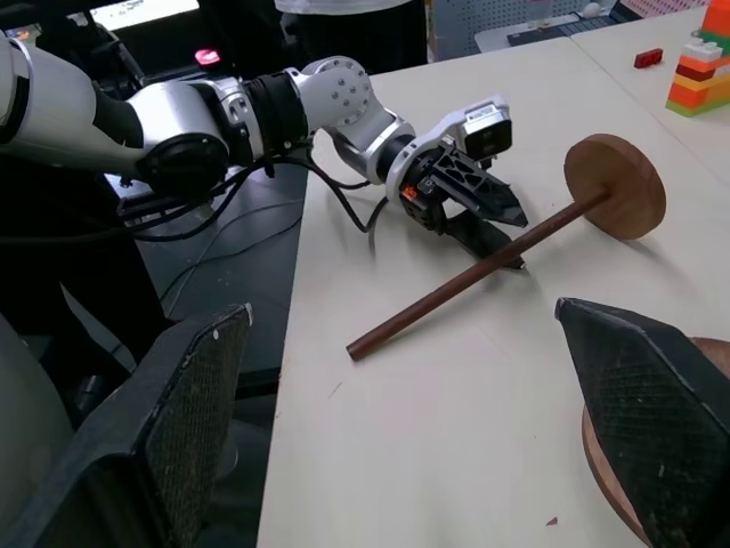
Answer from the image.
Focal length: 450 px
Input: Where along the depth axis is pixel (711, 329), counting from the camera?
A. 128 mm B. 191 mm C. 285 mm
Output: C
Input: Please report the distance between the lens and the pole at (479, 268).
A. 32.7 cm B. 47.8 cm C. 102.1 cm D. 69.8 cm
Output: A
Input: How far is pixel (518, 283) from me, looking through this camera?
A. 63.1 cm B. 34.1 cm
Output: B
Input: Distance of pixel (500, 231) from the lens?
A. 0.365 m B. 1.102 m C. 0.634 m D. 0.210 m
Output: A
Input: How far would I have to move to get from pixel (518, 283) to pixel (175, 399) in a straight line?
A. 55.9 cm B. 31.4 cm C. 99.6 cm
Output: B
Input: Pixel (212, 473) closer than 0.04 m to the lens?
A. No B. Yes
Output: A
